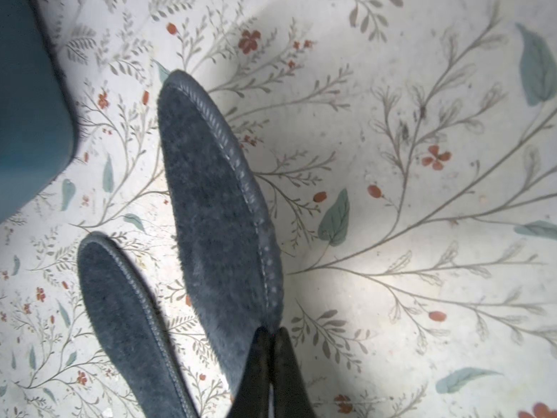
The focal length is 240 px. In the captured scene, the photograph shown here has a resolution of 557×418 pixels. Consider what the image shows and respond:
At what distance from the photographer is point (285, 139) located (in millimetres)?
151

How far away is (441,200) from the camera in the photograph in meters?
0.127

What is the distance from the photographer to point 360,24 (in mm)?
130

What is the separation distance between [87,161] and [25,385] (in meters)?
0.290

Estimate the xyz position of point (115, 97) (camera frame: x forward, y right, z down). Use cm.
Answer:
(19.4, -13.5, -8.6)

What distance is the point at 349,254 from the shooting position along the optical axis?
0.472 feet

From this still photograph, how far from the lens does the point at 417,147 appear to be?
5.03 inches

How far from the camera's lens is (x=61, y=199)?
0.762ft

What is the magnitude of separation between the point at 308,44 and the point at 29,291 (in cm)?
37.2

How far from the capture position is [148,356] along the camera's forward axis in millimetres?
201

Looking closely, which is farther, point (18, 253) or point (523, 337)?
point (18, 253)

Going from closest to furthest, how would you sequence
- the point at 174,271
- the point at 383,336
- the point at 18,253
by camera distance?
1. the point at 383,336
2. the point at 174,271
3. the point at 18,253

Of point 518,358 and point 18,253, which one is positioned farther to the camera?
point 18,253

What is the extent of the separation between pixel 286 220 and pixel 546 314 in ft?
0.442

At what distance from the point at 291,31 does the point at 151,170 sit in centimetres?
13.8

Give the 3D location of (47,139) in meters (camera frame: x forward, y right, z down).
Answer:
(0.186, -0.182, -0.051)

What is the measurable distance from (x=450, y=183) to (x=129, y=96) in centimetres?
22.8

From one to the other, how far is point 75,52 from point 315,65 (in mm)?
213

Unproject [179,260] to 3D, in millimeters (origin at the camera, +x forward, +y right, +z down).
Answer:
(176, -73, 35)

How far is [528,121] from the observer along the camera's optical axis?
0.368 ft

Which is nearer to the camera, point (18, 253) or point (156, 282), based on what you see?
point (156, 282)

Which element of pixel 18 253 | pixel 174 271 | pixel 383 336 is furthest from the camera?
pixel 18 253

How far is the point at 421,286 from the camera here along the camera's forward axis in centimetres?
13.3
